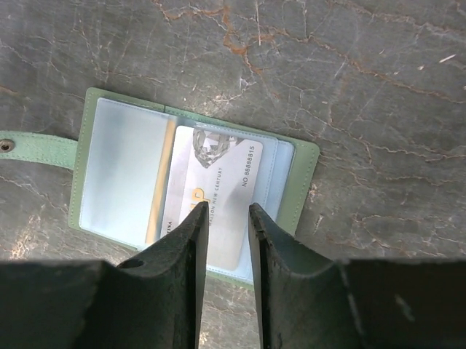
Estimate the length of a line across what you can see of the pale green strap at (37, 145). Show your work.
Physical size ≈ 2.0 cm
Opposite edges: (35, 161), (39, 134)
Size in the image = √((39 − 35)² + (161 − 134)²) = 27 px
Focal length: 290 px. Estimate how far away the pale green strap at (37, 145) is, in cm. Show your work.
Depth = focal length × physical size ÷ size in the image = 290 × 2.0 ÷ 27 = 21.5 cm
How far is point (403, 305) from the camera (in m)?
0.031
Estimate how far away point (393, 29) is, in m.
0.156
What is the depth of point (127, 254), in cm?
21.1
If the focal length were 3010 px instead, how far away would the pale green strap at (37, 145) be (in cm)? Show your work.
Depth = focal length × physical size ÷ size in the image = 3010 × 2.0 ÷ 27 = 223.0 cm
